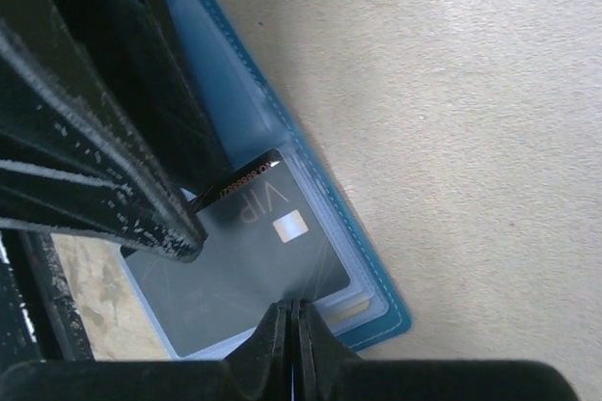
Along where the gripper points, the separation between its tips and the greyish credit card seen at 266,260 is 20 mm.
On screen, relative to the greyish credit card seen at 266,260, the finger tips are lower.
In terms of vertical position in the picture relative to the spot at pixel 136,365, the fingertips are further up.
